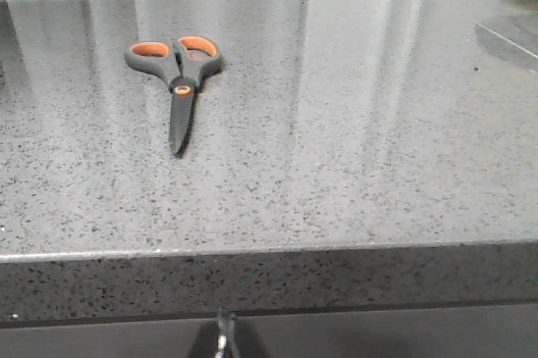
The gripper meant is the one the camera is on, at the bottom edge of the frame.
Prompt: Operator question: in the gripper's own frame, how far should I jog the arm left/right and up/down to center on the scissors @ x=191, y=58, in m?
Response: left: 0.025 metres, up: 0.060 metres

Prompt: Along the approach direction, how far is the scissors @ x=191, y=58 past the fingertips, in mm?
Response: approximately 327 millimetres

